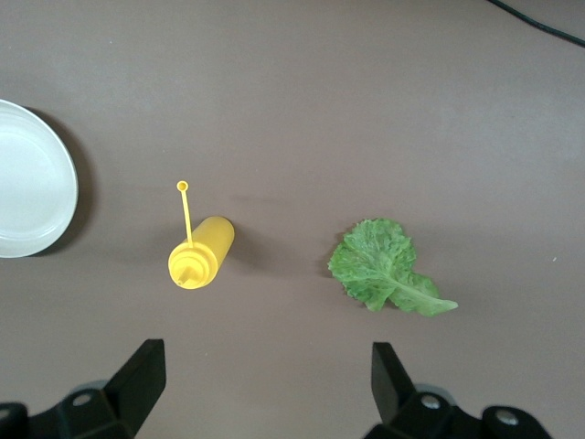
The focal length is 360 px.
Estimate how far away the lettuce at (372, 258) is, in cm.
49.0
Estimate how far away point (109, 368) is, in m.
0.518
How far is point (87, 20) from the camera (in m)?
0.421
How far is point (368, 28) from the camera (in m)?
0.424
